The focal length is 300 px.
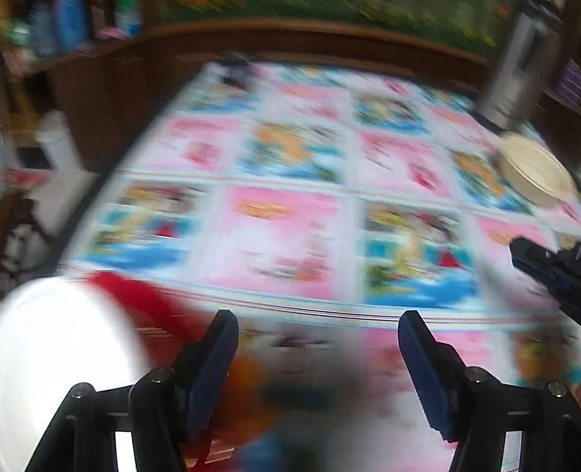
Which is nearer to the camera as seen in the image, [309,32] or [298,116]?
[298,116]

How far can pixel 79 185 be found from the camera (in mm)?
1388

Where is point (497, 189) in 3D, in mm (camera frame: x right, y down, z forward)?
(289, -67, 345)

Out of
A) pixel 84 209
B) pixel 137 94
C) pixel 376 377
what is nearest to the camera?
pixel 376 377

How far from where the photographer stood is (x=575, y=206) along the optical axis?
0.338 metres

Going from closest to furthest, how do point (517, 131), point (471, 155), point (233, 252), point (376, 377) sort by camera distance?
point (376, 377) → point (233, 252) → point (471, 155) → point (517, 131)

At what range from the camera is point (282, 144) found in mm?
379

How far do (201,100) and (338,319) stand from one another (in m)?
0.425

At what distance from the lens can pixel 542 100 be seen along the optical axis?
36.42 inches

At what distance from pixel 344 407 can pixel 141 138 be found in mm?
429

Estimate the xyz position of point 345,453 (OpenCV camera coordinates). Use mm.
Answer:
(34, 149, 164)

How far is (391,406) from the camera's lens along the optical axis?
0.605 ft

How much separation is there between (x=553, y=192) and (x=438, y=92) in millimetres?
363

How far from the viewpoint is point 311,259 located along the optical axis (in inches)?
10.56

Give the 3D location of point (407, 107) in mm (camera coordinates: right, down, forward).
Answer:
(207, -234, 477)

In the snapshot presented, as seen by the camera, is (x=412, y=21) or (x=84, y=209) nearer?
(x=84, y=209)

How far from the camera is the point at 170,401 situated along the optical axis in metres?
0.068

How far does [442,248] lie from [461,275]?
0.036 meters

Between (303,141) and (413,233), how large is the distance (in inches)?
7.50

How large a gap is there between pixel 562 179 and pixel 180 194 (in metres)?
0.551

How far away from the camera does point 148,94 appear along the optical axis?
1.234 m

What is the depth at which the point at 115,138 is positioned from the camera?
129.1cm

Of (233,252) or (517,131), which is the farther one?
(517,131)
